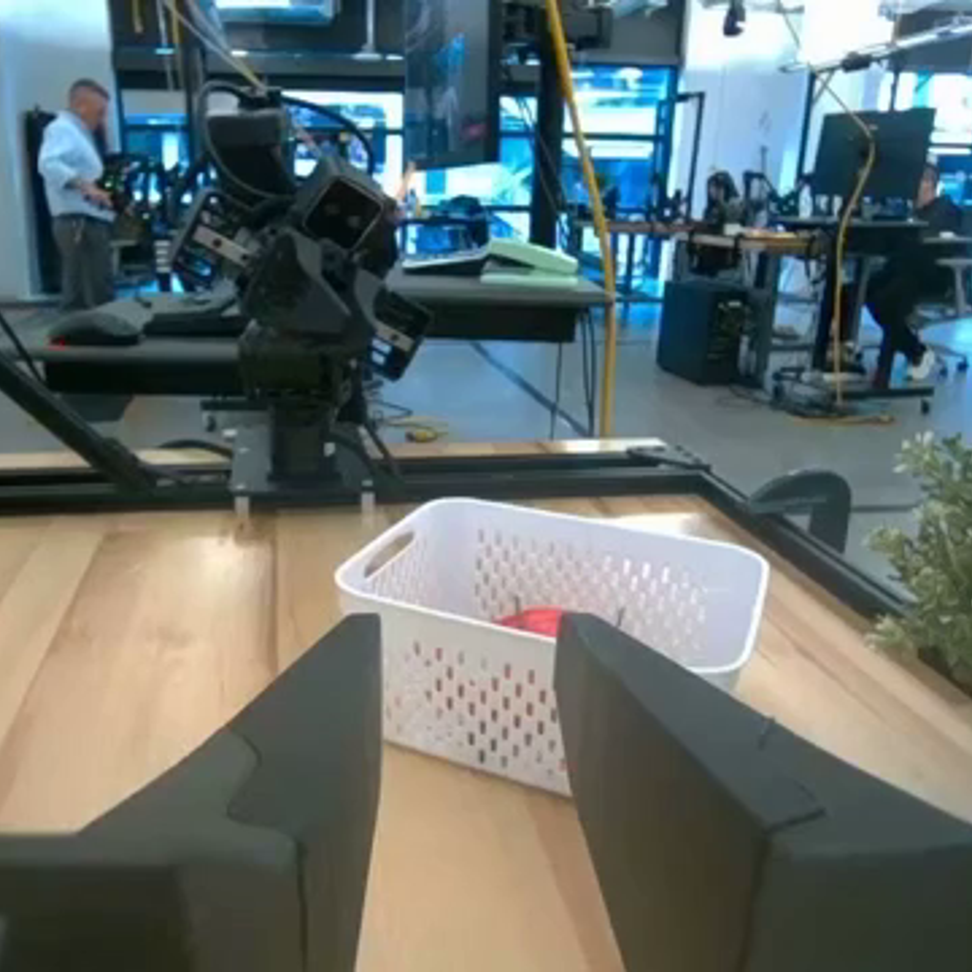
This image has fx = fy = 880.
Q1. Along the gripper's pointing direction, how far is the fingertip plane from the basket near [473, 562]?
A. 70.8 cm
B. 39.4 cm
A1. B. 39.4 cm

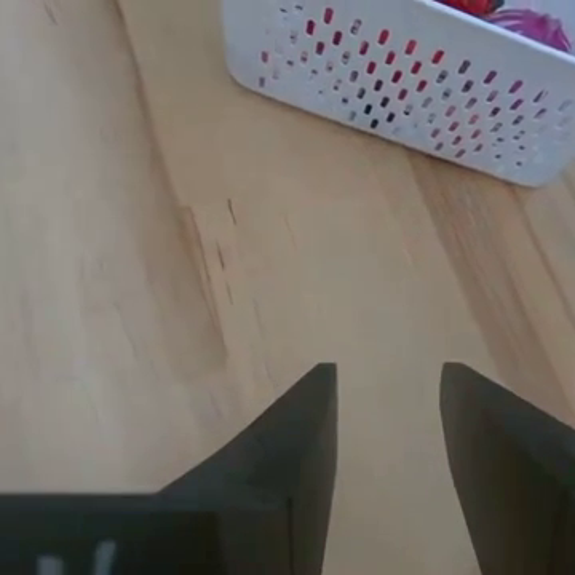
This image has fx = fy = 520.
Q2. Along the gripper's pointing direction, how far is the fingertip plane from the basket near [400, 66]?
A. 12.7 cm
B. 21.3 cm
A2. A. 12.7 cm

